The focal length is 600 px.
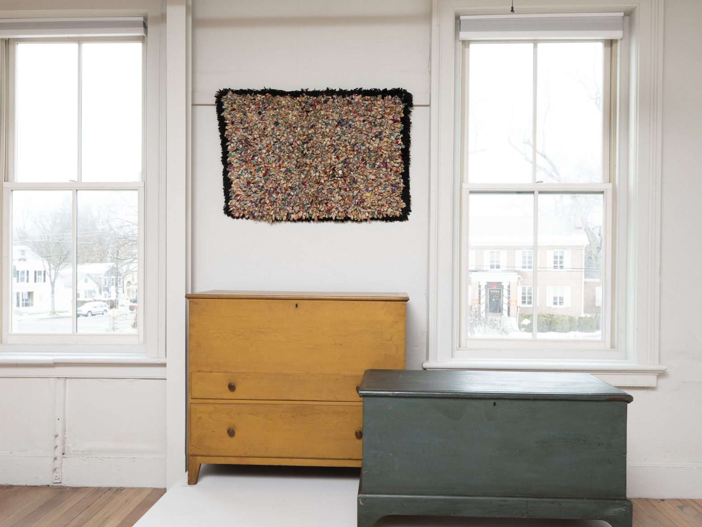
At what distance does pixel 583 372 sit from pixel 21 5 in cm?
387

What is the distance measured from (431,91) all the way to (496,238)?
934 millimetres

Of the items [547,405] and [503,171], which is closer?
[547,405]

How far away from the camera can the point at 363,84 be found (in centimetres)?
344

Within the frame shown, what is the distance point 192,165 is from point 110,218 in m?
0.63

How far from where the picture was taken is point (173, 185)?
3272 mm

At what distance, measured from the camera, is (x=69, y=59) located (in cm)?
357

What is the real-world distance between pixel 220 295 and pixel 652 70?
2.69m

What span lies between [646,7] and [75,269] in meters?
3.64

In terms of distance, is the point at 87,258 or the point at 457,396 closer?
the point at 457,396

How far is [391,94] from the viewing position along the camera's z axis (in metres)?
3.41

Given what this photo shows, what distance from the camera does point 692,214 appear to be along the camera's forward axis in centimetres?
346

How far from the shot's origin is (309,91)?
11.2 feet

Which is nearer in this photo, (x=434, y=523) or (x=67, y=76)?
(x=434, y=523)

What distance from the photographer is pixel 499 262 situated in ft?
11.7

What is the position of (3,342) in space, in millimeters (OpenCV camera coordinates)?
(-2146, 489, 3531)

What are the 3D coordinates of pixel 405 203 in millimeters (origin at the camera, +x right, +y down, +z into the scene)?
(300, -340, 3417)

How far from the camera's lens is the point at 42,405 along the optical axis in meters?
3.38

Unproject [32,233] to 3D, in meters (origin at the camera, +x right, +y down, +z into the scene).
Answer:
(-1.97, -0.19, 3.55)

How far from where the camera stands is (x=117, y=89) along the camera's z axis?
357 cm

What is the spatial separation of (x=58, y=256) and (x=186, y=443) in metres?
1.40
